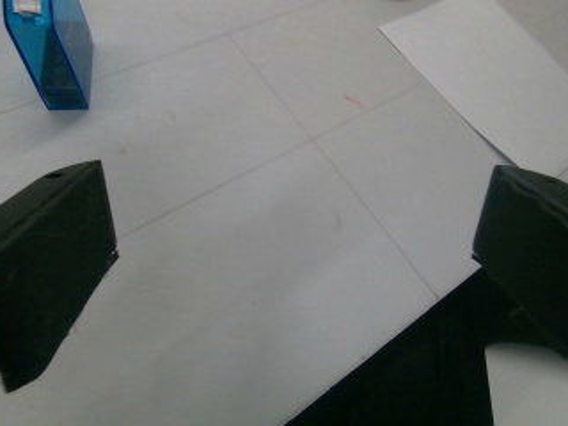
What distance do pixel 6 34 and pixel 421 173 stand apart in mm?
246

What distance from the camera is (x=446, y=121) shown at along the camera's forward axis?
24.0cm

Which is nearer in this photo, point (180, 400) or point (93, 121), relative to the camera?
point (180, 400)

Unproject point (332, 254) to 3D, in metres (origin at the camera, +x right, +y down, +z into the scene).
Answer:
(0.023, 0.020, 0.187)

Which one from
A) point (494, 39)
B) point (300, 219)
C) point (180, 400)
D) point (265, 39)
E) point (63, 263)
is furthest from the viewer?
point (494, 39)

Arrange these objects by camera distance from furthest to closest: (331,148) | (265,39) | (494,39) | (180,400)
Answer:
1. (494,39)
2. (265,39)
3. (331,148)
4. (180,400)

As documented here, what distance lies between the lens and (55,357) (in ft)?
0.474

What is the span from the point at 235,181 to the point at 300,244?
4.6cm

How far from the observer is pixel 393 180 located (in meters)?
0.213

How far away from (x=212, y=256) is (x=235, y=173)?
0.046 meters

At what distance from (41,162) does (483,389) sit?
0.258m

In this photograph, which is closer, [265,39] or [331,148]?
[331,148]

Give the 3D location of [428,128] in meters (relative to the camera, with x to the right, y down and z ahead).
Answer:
(0.087, -0.051, 0.235)

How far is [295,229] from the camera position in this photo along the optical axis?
0.620ft

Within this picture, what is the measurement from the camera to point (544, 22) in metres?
0.304

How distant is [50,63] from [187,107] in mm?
67

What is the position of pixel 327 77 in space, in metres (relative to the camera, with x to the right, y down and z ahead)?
(0.026, -0.084, 0.237)

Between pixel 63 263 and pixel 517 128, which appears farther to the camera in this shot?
pixel 517 128

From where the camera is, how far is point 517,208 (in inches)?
3.18

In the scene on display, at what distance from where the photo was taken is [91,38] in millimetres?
212

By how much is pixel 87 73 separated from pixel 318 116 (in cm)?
12.8

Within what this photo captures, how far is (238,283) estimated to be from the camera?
0.172m

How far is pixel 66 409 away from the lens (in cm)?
13.8
